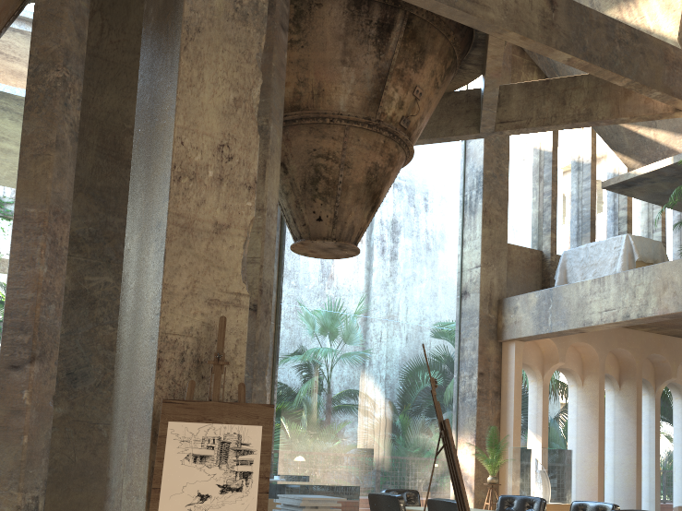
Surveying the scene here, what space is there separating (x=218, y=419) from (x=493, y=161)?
10.1 meters

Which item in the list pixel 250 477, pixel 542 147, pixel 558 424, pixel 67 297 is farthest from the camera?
pixel 558 424

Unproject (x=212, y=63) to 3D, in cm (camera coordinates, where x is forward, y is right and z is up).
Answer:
(593, -90, 133)

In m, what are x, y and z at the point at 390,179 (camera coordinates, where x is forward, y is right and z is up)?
(9.67, 0.58, 0.87)

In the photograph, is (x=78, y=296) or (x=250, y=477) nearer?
(x=250, y=477)

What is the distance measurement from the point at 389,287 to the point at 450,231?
718 centimetres

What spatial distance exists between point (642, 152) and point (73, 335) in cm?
1004

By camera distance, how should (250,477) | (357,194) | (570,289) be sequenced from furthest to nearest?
(570,289), (357,194), (250,477)

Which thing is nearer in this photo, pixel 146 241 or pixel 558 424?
pixel 146 241

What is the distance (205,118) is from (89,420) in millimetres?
4340

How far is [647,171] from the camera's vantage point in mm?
13563

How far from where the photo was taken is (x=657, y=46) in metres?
9.92

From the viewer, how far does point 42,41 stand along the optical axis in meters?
6.95

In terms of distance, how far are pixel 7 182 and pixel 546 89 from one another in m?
43.9

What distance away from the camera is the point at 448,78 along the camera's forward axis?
9.99 m

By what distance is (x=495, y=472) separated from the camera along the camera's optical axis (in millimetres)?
12245

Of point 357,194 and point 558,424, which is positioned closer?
point 357,194

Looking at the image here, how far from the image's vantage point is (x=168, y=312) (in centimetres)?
539

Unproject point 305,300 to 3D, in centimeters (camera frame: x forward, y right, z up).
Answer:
(5424, -234, -301)

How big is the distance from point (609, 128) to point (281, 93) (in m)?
8.30

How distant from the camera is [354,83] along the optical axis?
8.98m

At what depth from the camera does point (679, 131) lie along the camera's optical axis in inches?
528

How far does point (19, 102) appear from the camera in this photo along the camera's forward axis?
4396 centimetres
